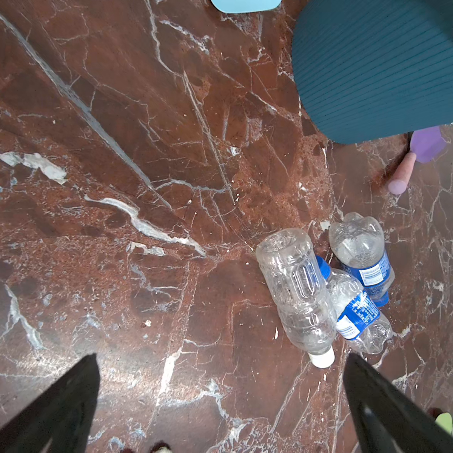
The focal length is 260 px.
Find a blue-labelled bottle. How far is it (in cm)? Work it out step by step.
Pixel: (356, 239)
Opposite edges: (343, 217), (388, 288)
Span in the image = √((388 − 343)² + (288 − 217)²) = 84 px
Actual span ≈ 11.0 cm
Depth = focal length × actual span ÷ span in the image = 260 × 11.0 ÷ 84 = 34.0 cm
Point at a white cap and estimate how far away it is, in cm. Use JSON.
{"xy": [321, 361], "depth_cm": 30.5}
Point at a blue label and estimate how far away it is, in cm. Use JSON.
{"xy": [362, 312], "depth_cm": 33.5}
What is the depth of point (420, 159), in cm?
47.5
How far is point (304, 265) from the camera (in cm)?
25.9
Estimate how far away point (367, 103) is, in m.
0.287
